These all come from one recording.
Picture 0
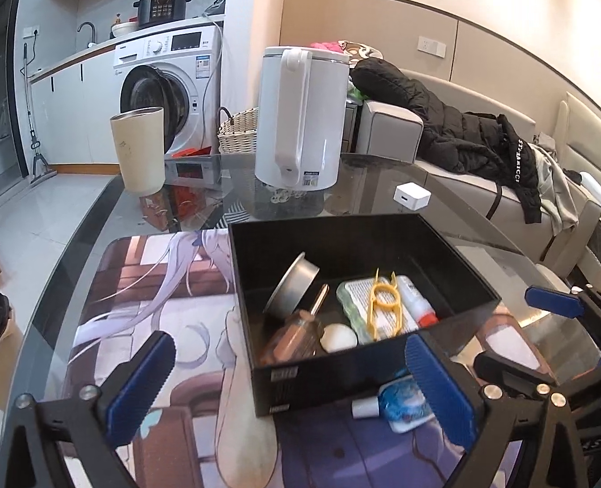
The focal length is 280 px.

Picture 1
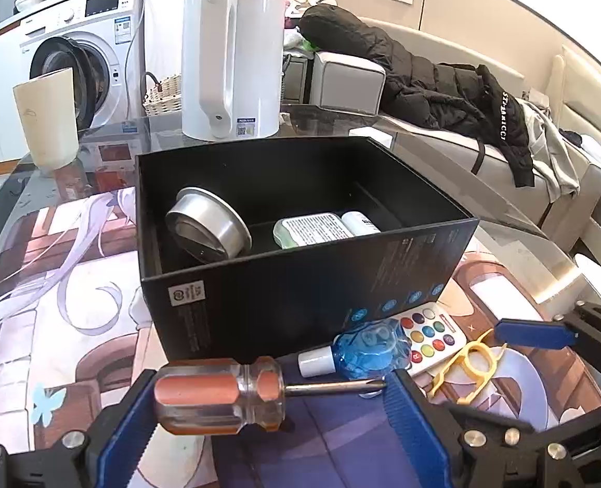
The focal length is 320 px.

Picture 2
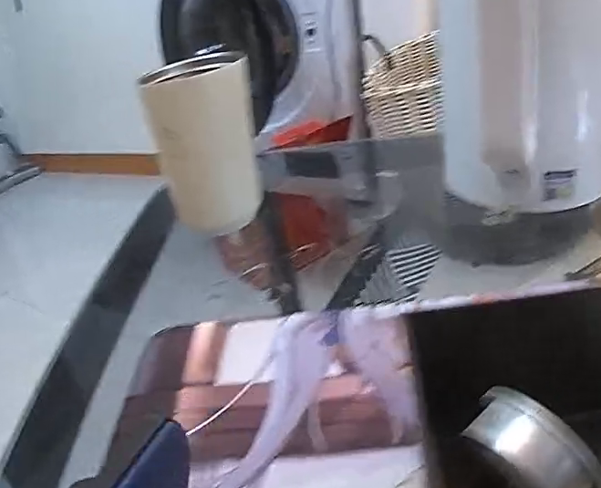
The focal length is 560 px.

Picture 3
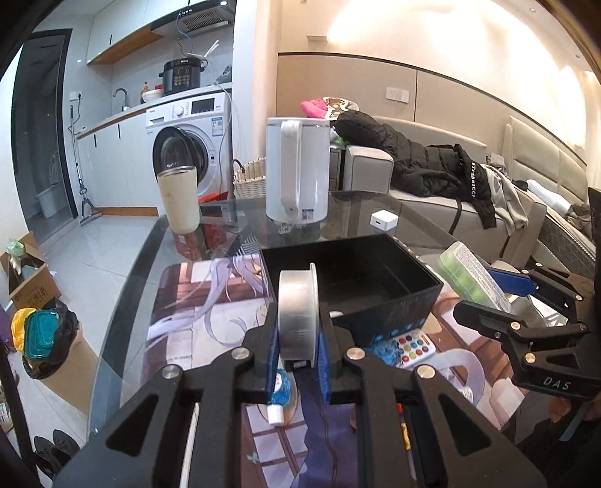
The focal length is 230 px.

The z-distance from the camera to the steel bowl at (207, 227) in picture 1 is 16.8 cm.
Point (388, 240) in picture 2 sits 38.7 cm from the camera.
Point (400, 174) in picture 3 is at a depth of 98.6 cm.
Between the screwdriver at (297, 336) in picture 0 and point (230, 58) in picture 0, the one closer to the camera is the screwdriver at (297, 336) in picture 0.
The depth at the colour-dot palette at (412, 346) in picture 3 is 21.8 cm.
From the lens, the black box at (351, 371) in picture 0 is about 13.6 cm away.
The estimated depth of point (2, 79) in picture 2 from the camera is 204.8 cm.
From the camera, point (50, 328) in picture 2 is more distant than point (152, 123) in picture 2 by 83.4 cm.
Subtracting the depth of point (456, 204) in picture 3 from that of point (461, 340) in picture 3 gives -72.8 cm.
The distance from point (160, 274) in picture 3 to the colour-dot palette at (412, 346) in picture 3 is 37.0 cm.
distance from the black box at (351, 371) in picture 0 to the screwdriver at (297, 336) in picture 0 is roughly 3.8 cm
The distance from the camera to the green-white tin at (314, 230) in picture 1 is 22.1 cm.
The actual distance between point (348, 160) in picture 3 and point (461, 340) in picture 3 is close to 93.2 cm.
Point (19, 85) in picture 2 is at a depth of 201.2 cm.
